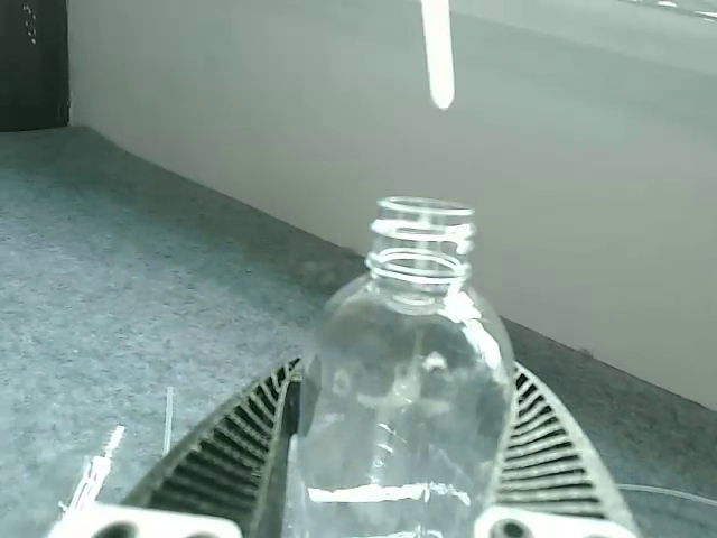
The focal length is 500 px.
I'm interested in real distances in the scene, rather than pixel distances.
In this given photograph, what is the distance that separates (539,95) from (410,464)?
39.2cm

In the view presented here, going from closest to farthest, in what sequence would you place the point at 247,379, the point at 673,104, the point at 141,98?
1. the point at 247,379
2. the point at 673,104
3. the point at 141,98

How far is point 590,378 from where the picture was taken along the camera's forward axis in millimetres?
429

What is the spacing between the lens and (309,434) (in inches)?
4.11

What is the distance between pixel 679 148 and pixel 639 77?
0.202 feet

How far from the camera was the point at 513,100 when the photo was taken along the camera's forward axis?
0.43 meters

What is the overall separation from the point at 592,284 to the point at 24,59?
72.2 centimetres

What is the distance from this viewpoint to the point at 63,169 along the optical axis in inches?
22.57

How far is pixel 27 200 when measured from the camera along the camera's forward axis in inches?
19.18

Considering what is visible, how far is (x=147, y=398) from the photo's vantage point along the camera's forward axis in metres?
0.30

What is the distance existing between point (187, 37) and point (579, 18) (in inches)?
16.60

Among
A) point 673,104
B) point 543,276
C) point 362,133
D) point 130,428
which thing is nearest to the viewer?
point 130,428

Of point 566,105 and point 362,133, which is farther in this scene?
point 362,133

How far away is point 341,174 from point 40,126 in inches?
18.02

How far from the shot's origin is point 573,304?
459mm

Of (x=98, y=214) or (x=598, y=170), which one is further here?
(x=98, y=214)

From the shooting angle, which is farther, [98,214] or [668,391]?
[98,214]

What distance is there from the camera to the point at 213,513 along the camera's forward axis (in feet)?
0.25

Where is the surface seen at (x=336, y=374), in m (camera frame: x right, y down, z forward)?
(-0.007, 0.021, 0.101)

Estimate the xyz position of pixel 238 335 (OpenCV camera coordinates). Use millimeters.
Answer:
(-98, 48, 369)

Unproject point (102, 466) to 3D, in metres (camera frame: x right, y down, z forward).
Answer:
(-0.122, 0.090, 0.231)

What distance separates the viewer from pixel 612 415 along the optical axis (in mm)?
389

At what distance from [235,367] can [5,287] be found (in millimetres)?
178
